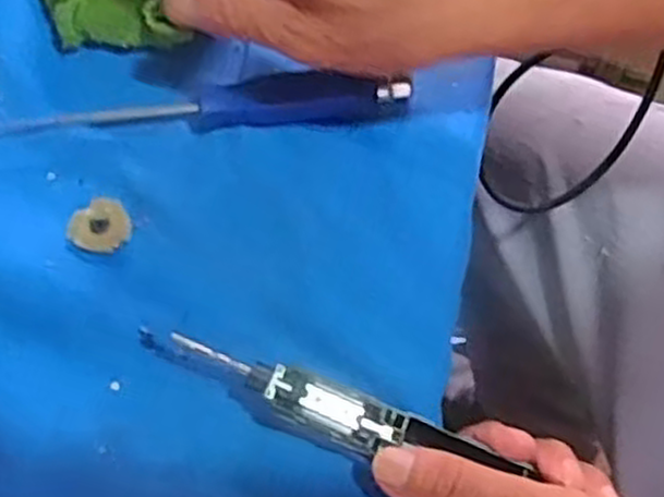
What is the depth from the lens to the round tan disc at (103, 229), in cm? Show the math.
Edge pixels: (66, 227), (132, 227)
Actual size across the line of sight ≈ 2.8 cm
Apparent size = 132 − 66 = 66 px
Focal length ≈ 850 px
Distance from the camera = focal length × actual size ÷ apparent size = 850 × 2.8 ÷ 66 = 36.1 cm
